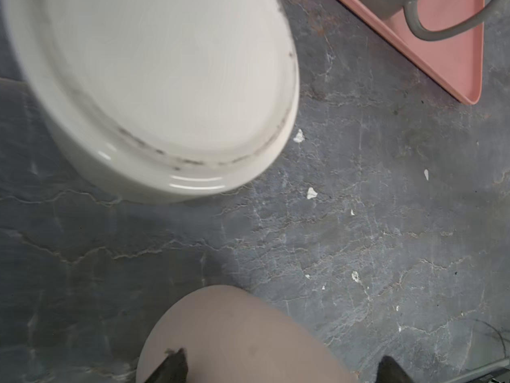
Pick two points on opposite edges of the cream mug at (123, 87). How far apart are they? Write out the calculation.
Physical size ≈ 7.4 cm
Edge pixels: (28, 87), (299, 87)
Apparent size = 299 − 28 = 271 px
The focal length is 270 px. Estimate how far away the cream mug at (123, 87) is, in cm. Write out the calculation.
Distance = focal length × physical size ÷ apparent size = 270 × 7.4 ÷ 271 = 7.4 cm
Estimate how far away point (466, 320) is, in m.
0.375
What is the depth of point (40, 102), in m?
0.062
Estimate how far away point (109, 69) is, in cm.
6.4
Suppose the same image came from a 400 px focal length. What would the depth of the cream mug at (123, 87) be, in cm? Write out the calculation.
Distance = focal length × physical size ÷ apparent size = 400 × 7.4 ÷ 271 = 10.9 cm
